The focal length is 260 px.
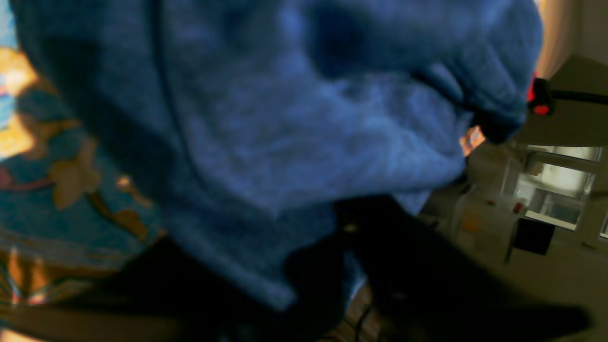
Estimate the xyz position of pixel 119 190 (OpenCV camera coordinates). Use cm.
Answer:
(-6.5, 0.6, 8.9)

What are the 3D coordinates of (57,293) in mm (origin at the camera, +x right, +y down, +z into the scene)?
(-83, 40, 84)

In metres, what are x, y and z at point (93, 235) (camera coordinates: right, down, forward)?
(-0.073, 0.021, 0.087)

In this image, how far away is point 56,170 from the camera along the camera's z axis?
0.250 feet

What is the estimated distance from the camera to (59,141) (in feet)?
0.247

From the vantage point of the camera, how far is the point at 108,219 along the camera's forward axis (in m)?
0.089

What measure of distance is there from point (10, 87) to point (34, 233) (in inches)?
1.67

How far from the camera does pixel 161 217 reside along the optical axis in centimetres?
10.0

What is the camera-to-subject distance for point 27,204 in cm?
7.4

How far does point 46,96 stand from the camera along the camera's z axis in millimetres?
70

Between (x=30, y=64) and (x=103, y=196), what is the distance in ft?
0.137

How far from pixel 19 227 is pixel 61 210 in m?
0.010

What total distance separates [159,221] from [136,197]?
13 millimetres

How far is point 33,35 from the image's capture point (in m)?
0.062

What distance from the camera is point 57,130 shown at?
0.074m

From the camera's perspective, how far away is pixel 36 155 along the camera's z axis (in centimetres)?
7.3

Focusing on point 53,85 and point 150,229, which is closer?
point 53,85
